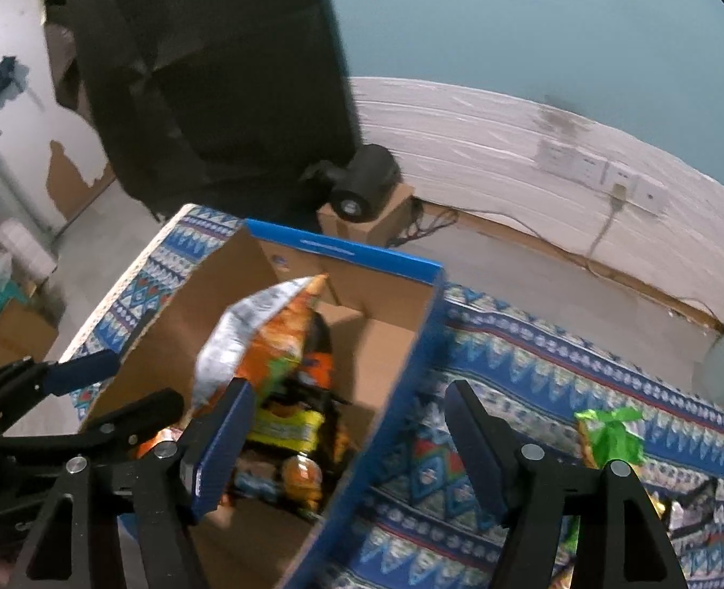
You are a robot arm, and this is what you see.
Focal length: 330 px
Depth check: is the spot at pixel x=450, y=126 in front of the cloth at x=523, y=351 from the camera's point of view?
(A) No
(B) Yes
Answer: A
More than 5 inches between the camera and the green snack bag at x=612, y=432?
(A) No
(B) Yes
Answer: B
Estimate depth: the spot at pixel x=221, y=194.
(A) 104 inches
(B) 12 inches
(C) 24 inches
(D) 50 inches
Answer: C
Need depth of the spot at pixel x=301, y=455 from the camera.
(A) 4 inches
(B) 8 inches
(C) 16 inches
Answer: B
